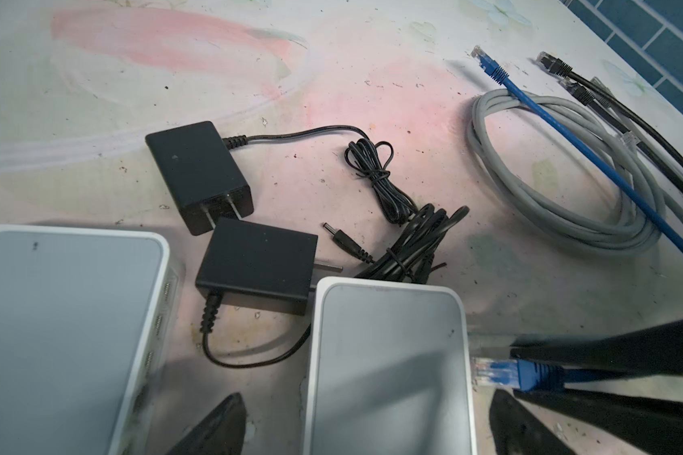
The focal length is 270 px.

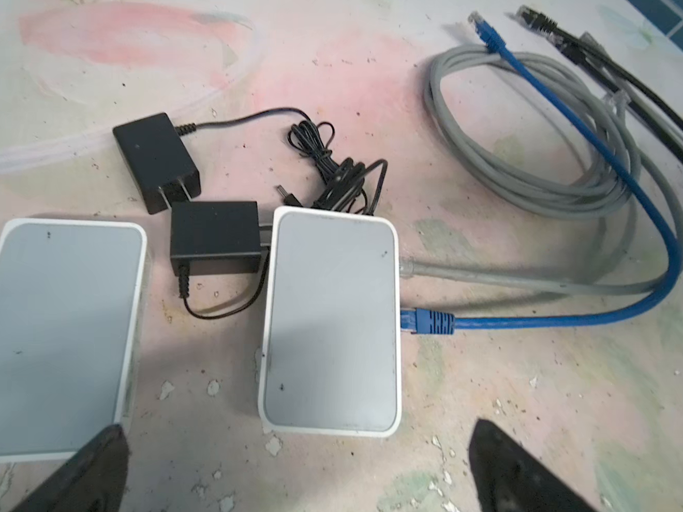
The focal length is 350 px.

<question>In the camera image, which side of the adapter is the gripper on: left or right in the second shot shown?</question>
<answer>Right.</answer>
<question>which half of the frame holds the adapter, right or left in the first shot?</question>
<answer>Left.</answer>
